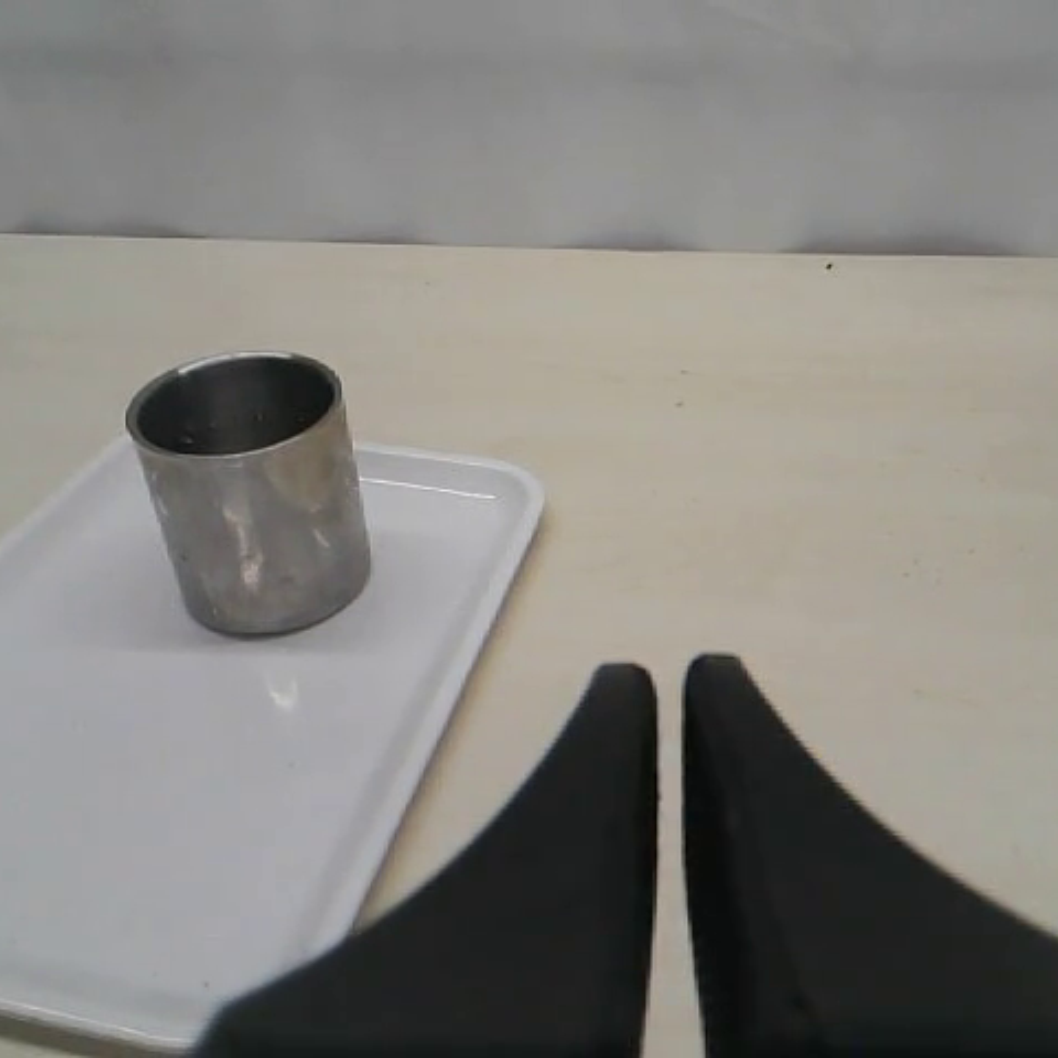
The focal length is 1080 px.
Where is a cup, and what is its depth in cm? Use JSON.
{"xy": [245, 492], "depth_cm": 36.1}
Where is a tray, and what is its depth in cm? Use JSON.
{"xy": [124, 818], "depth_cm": 33.1}
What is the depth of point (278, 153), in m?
0.694
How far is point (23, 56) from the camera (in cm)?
66.4
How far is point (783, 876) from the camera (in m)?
0.072
